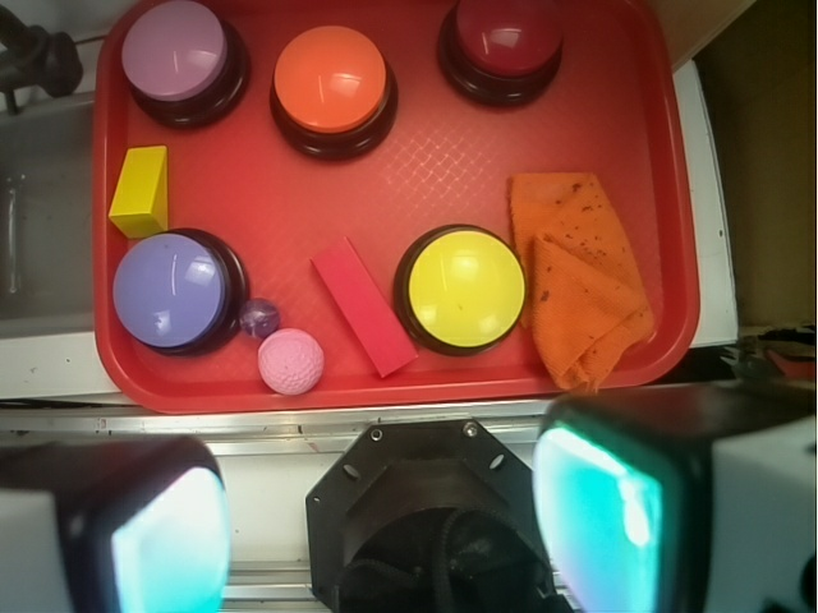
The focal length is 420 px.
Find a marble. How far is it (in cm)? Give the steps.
Position in the image: (258, 317)
Endpoints: (242, 310), (277, 327)
Apparent span = √((277 − 242)² + (327 − 310)²) = 39 px
Physical span ≈ 2.4 cm
Depth = focal length × physical span ÷ apparent span = 420 × 2.4 ÷ 39 = 25.8 cm
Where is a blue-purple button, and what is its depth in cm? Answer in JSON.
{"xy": [171, 290], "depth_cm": 24.7}
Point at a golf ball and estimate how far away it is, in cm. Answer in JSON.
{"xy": [290, 362], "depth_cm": 24.9}
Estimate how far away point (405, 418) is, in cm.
27.6
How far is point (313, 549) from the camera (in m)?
0.268
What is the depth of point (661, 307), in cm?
29.0
